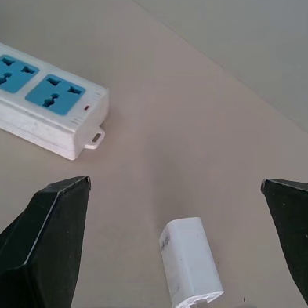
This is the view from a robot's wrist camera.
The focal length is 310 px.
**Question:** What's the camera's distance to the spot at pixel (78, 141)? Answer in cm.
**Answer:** 22.6 cm

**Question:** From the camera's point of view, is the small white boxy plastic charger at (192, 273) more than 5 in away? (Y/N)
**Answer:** Y

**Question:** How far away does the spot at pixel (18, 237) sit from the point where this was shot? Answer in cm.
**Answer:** 6.2 cm

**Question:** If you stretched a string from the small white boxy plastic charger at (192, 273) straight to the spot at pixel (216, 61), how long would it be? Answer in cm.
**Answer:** 24.9 cm

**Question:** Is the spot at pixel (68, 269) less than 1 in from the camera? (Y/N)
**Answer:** N

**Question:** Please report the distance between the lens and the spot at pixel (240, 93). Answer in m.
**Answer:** 0.327 m

